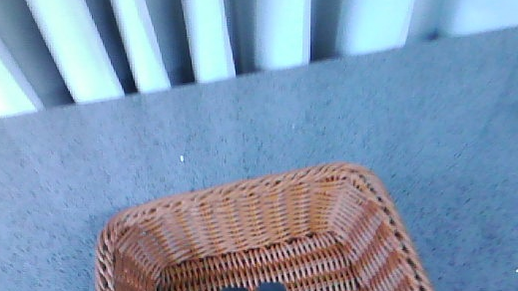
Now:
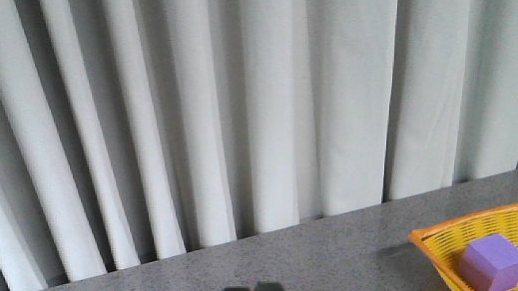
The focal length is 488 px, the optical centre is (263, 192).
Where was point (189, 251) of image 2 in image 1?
[240, 73]
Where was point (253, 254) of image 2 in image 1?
[333, 89]
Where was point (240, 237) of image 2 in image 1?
[314, 58]
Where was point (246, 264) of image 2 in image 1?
[322, 103]
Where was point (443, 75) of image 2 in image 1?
out of view
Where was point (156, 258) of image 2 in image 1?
[193, 79]
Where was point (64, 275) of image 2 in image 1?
[65, 90]
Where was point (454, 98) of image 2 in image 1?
out of view
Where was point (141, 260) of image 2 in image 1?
[171, 80]
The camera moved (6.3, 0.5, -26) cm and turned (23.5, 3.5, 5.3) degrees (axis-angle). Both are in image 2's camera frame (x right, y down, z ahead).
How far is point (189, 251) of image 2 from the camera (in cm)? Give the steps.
Match in image 1: (240, 73)
Lens distortion: small
Without the rotation = (240, 73) rotated by (-23.5, -3.5, -5.3) degrees = (209, 280)
Parallax in y = 280 - 251 = 29 px
Pixels from centre = 280 - 192 = 88 px
Depth = (focal length * move down - pixels from centre * move ahead) / parallax = (488 * 0.5 - 88 * (-26)) / 29 = (244 - (-2288)) / 29 = 2532 / 29 = 87.3 cm
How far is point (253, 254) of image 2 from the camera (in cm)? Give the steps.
Match in image 1: (333, 89)
Lens distortion: small
Without the rotation = (333, 89) rotated by (-23.5, -3.5, -5.3) degrees = (302, 287)
Parallax in x = 302 - 253 = 49 px
Pixels from centre = 302 - 263 = 39 px
Depth = (focal length * move right - pixels from centre * move ahead) / parallax = (488 * 6.3 - 39 * (-26)) / 49 = (3074.4 - (-1014)) / 49 = 4088.4 / 49 = 83.4 cm
